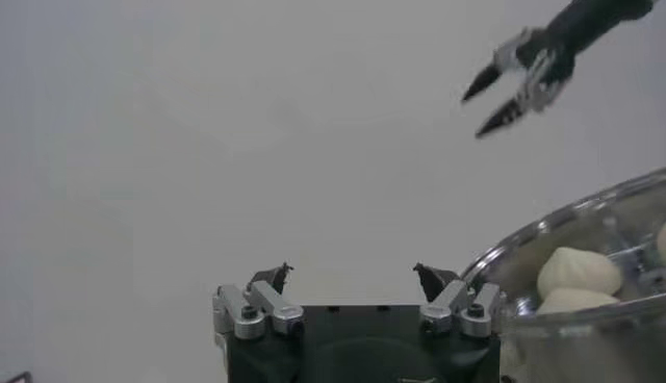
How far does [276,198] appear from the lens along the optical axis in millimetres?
678

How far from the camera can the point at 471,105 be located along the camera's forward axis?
648 millimetres

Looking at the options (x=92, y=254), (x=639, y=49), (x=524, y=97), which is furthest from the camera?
(x=92, y=254)

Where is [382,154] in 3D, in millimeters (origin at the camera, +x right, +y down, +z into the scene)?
(92, -74, 662)

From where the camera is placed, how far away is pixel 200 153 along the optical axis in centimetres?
69.3

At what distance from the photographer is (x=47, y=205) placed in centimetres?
71.5

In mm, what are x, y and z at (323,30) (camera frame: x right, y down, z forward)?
(-23, -323, 680)

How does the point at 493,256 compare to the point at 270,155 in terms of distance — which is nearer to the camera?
the point at 493,256

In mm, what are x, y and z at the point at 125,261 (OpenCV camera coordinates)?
(-432, 142, 700)

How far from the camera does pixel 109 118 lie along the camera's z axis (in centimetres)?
71.1

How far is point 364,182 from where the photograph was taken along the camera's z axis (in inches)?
26.12

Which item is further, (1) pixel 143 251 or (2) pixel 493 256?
(1) pixel 143 251

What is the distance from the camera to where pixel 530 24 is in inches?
25.30

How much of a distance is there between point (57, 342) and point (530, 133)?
3.395 ft

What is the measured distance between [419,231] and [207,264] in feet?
1.392

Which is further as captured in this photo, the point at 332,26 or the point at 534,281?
the point at 332,26

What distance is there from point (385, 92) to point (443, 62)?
0.124m

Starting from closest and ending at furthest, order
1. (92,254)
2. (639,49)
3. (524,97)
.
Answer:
(524,97)
(639,49)
(92,254)

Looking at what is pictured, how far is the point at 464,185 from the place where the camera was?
0.644 metres

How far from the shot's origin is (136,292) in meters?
0.697

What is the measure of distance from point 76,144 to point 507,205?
879mm

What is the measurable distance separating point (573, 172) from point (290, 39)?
1.954 ft

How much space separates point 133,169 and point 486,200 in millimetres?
706
